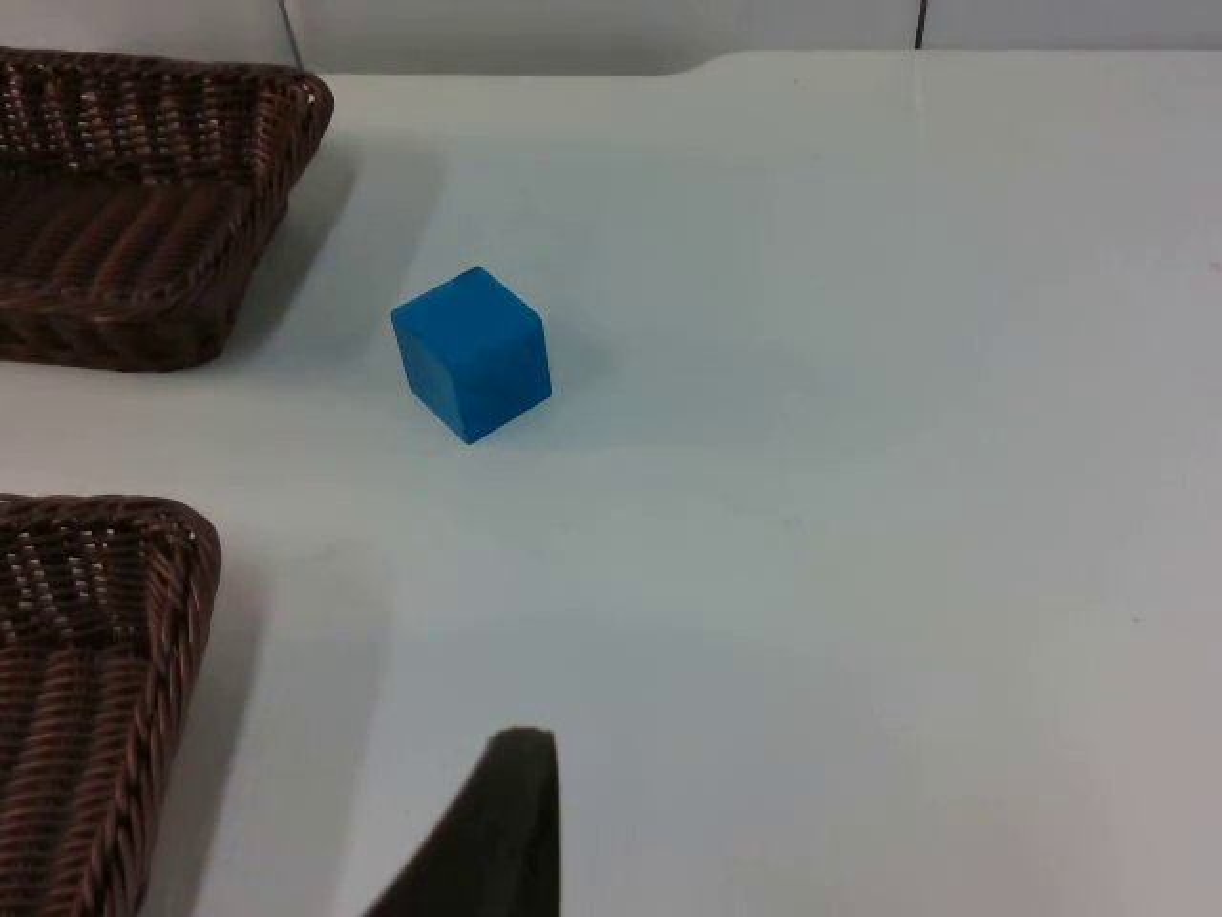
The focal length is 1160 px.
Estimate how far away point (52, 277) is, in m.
0.596
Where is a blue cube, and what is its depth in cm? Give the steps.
Position in the image: (472, 352)
Edges: (438, 287), (515, 419)
Apparent size = sqrt((515 - 438)^2 + (419 - 287)^2) = 153 px
Real size: about 6.8 cm
Depth = focal length * real size / apparent size = 1160 * 6.8 / 153 = 51.6 cm
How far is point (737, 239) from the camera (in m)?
0.611
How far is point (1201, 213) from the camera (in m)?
0.602
